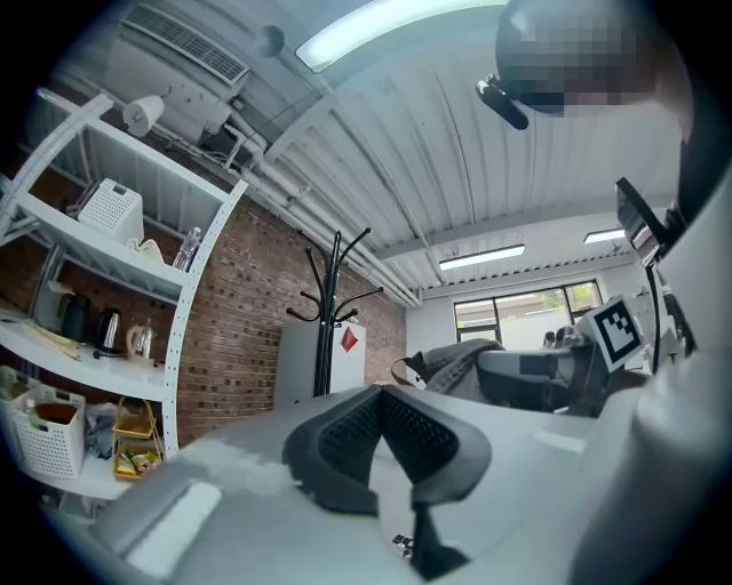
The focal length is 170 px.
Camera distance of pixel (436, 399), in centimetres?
About 8.2 cm
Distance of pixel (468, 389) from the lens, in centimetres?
About 16.4 cm
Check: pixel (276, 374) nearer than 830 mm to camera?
Nope
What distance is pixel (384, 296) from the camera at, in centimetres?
About 322.6 cm
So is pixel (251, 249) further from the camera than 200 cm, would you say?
Nope
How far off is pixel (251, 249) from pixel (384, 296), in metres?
About 2.385 m
